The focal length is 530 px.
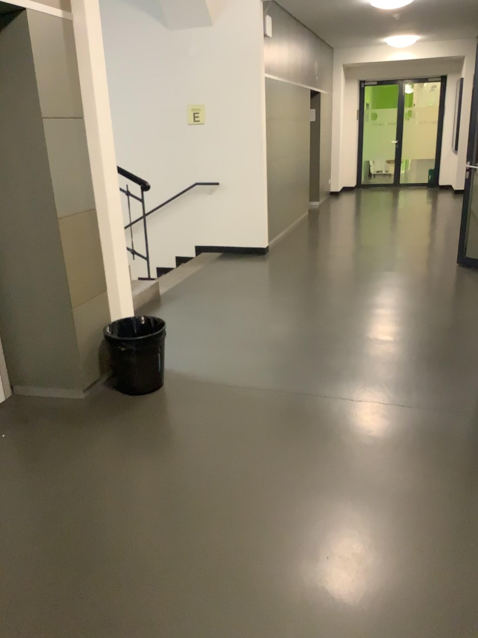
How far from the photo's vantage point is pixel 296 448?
2.63 metres

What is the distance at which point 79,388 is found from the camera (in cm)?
320

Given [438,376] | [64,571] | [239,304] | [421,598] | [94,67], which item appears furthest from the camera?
[239,304]

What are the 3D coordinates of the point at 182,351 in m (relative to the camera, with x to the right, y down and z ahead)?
(-0.41, 0.28, 3.85)

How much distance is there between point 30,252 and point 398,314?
287 cm

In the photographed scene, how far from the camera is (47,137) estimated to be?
2.72 meters

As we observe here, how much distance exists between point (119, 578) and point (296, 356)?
208 cm

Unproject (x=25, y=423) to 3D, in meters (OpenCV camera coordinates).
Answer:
(-1.19, 0.62, 2.98)

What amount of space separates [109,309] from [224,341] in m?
0.97

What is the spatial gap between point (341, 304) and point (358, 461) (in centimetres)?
233

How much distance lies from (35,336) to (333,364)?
189cm

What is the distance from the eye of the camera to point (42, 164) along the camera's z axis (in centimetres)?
274

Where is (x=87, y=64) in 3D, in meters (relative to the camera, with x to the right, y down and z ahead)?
(-0.83, -1.36, 2.94)

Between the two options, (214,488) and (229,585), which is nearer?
(229,585)

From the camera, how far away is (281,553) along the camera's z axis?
1.98 m

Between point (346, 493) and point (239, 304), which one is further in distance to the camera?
point (239, 304)

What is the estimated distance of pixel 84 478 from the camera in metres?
2.46

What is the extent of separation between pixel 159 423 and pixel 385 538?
1352 mm

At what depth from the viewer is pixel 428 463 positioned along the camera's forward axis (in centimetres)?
246

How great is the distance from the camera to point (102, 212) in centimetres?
321

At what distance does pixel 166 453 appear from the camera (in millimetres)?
2637

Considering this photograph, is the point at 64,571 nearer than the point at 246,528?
Yes

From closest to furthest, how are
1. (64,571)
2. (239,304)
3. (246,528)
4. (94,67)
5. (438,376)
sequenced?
1. (64,571)
2. (246,528)
3. (94,67)
4. (438,376)
5. (239,304)
